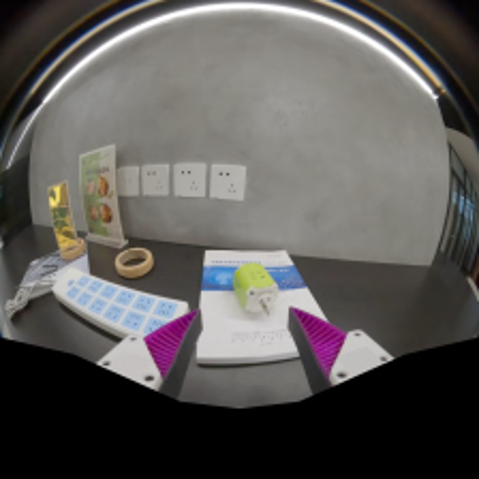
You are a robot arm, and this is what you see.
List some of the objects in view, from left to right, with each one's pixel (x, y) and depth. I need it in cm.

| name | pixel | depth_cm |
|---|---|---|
| white pill organizer | [120, 311] | 24.3 |
| white wall socket | [127, 176] | 45.6 |
| beige tape roll | [129, 272] | 35.9 |
| white wall socket | [155, 178] | 45.8 |
| white wall socket | [189, 178] | 45.3 |
| white wall socket | [227, 180] | 44.9 |
| white book | [229, 336] | 25.0 |
| green travel adapter | [255, 289] | 27.3 |

